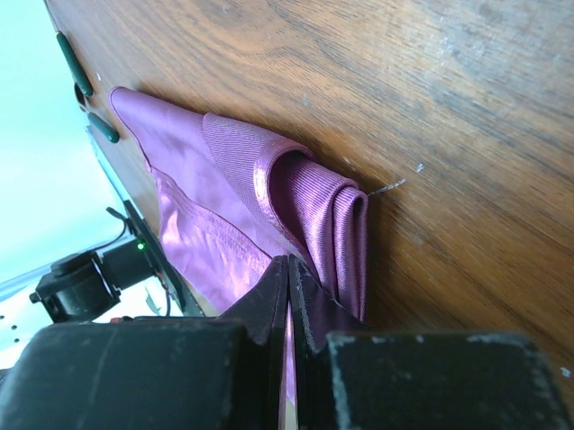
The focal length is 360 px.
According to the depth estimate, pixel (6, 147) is 60.2 cm from the camera.
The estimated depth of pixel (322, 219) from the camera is 10.0 cm.
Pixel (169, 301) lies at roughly 58.9 cm from the camera.
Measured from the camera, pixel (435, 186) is 8.0 cm away.
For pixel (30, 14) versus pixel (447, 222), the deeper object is pixel (30, 14).
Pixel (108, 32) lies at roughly 26.2 cm from the camera.
